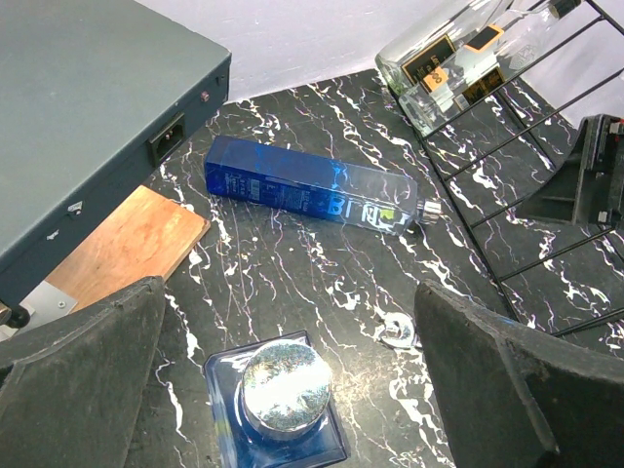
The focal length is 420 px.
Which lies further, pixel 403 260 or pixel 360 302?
pixel 403 260

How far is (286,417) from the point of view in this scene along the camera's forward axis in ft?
0.49

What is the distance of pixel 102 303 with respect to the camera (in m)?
0.11

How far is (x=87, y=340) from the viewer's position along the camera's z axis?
0.09 m

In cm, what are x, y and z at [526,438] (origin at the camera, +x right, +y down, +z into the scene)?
(4.1, 3.9, 8.1)

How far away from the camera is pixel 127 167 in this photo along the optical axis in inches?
9.22

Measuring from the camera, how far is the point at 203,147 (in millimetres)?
623

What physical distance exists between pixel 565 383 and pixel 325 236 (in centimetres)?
49.3

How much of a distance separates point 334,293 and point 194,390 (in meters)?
0.20

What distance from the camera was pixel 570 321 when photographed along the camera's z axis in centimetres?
53.7

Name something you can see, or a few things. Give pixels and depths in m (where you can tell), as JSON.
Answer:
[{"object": "wooden board", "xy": [133, 244], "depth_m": 0.508}, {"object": "black wire wine rack", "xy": [498, 283]}]

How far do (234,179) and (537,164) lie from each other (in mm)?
483

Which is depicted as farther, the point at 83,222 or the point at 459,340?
the point at 83,222

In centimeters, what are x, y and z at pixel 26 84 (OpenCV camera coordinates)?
(-16.0, -8.4, 22.8)

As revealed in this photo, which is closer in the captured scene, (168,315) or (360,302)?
(168,315)

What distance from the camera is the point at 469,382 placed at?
0.350 feet

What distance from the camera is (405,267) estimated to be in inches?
21.69

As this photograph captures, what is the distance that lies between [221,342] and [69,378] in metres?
0.40
